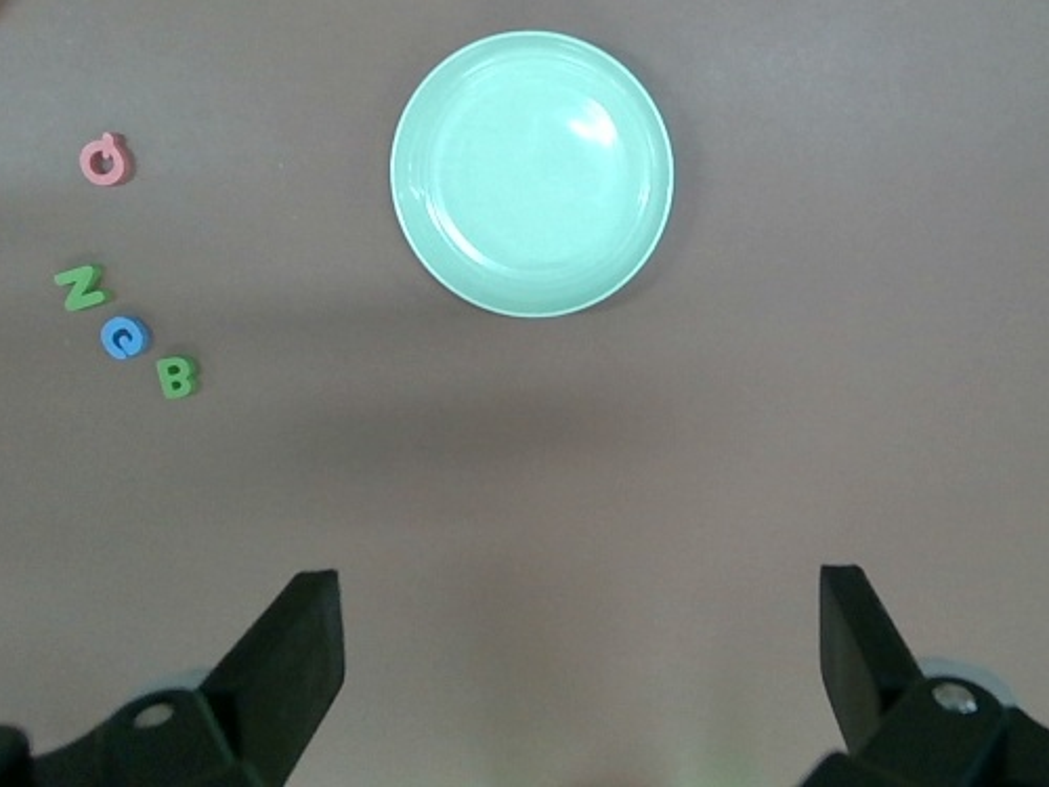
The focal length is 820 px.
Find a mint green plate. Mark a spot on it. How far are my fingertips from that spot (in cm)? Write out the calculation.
Where the fingertips would meet: pixel (580, 582), depth ≈ 16.4 cm
Mint green plate: pixel (529, 147), depth ≈ 58.7 cm
Ahead = object depth - fingertip depth = 58.7 - 16.4 = 42.3 cm
Right of the fingertips ≈ -6.5 cm
Down from the fingertips ≈ -16.0 cm
Total distance = sqrt(ahead^2 + right^2 + down^2) = sqrt(42.3^2 + (-6.5)^2 + (-16.0)^2) = 45.7 cm
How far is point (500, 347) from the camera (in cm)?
61.1
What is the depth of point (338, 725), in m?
0.662
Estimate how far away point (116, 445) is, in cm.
63.2
